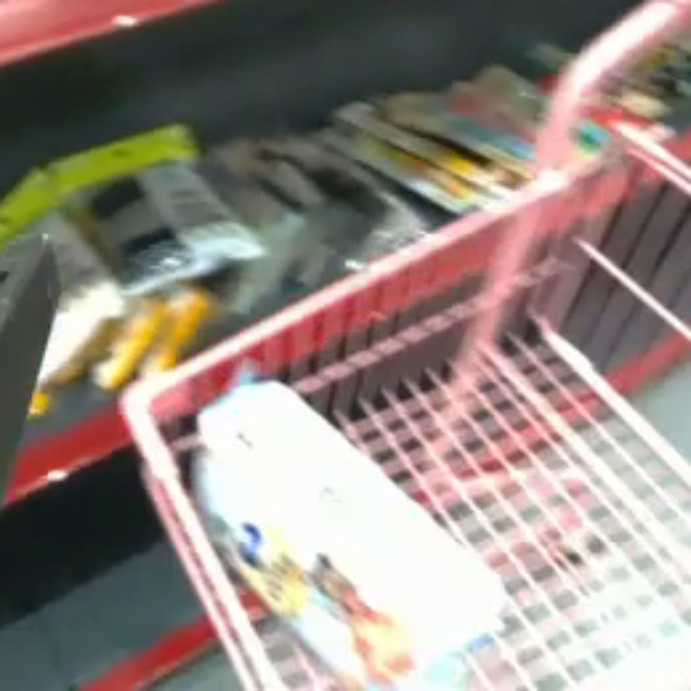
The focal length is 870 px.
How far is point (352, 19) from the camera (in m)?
1.07
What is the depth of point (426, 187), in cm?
104.5
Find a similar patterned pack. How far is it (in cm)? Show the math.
Location: (338, 538)
Edge pixels: (215, 404), (450, 665)
Span in the image = sqrt((450 - 215)**2 + (665 - 404)**2) = 351 px
Physical span ~ 21.7 cm
Depth = focal length * physical span / span in the image = 870 * 21.7 / 351 = 53.8 cm
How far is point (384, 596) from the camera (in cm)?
49.5
